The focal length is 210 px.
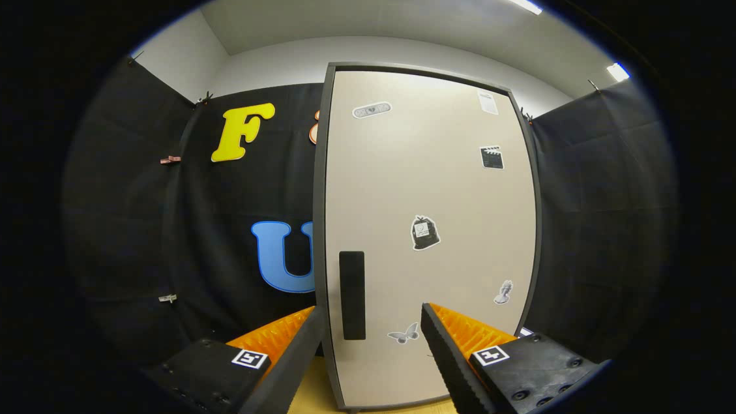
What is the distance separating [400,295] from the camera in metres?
0.262

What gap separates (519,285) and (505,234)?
110mm

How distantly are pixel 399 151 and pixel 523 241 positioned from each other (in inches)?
9.80

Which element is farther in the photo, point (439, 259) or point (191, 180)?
point (191, 180)

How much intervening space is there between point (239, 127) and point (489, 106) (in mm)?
921

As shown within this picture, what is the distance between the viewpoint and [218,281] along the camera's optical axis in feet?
2.068

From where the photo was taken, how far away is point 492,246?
26.8 cm

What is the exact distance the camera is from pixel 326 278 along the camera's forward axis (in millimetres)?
266

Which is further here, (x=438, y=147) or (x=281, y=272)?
(x=281, y=272)

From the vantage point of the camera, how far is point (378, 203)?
10.74 inches

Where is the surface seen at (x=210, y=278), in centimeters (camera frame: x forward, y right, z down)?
(62.2, -62.2, 31.1)

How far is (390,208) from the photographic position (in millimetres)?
272

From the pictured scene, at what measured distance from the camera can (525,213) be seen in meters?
0.271

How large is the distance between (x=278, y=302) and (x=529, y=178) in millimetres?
853

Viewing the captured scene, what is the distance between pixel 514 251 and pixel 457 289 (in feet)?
0.370

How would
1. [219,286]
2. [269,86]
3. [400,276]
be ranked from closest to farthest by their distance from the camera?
[400,276]
[219,286]
[269,86]

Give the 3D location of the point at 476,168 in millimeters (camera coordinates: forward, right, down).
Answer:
(277, 155, -66)

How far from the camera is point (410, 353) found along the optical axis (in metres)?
0.250

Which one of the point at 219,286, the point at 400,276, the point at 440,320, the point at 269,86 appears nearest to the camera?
the point at 440,320

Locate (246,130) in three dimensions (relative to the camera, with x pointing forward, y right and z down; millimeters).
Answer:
(756, -518, -381)

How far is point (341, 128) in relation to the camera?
0.924ft

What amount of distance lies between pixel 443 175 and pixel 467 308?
22.5 cm

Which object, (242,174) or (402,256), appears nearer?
(402,256)
